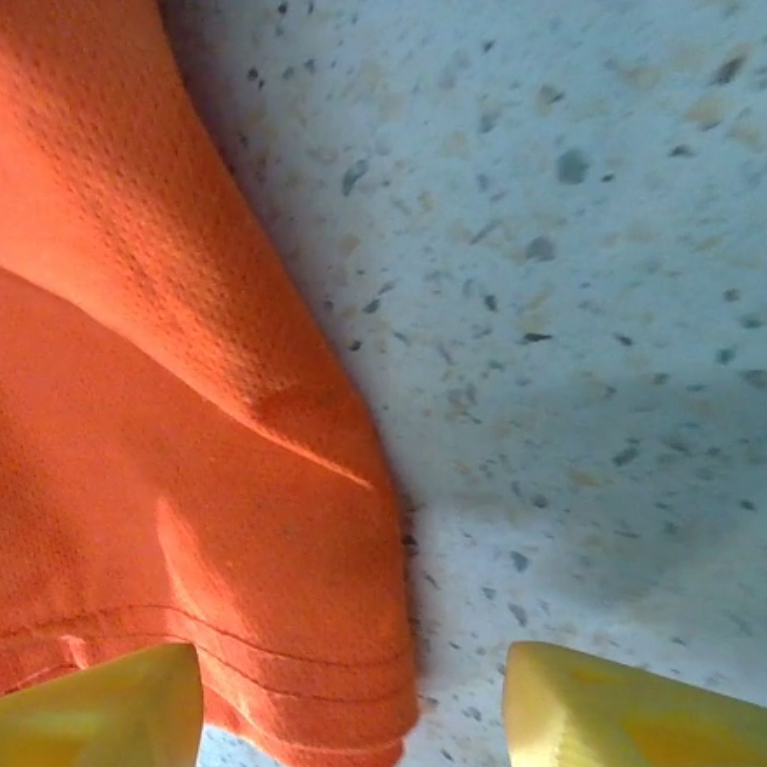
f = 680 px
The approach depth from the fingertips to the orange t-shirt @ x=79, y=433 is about 49 millimetres.
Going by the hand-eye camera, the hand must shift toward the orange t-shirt up.
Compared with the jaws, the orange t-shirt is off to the left.
